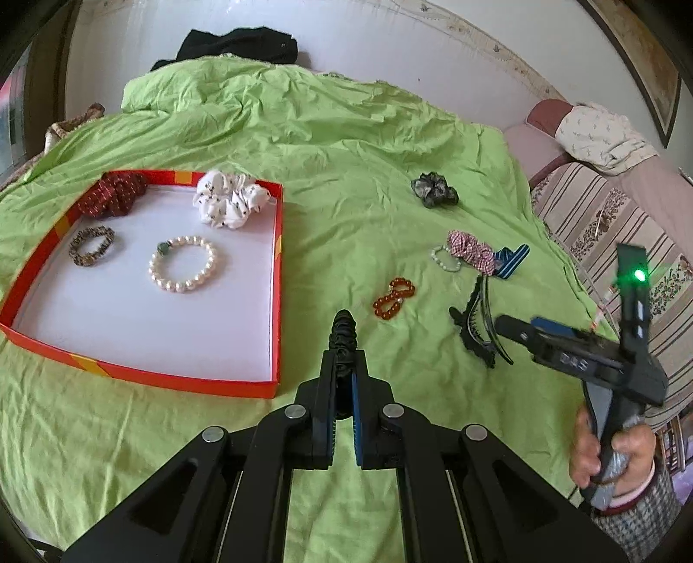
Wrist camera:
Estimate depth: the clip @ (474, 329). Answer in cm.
It's 26.8 centimeters away.
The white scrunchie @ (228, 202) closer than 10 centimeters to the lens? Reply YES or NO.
NO
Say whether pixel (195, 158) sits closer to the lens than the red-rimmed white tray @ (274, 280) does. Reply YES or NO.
NO
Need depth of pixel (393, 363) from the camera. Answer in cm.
22.3 centimeters.
